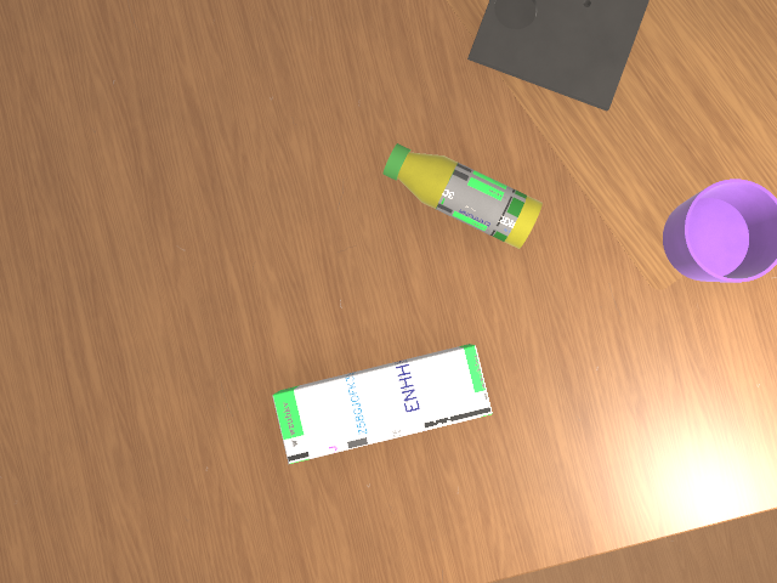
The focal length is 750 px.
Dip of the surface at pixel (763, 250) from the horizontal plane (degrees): 86°
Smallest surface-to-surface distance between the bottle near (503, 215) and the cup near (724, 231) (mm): 116 mm
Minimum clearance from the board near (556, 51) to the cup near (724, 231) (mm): 108 mm
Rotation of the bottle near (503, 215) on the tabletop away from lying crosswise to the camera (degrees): 26°
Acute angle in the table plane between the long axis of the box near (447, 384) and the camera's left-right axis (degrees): 14°
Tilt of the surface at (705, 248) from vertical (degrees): 90°
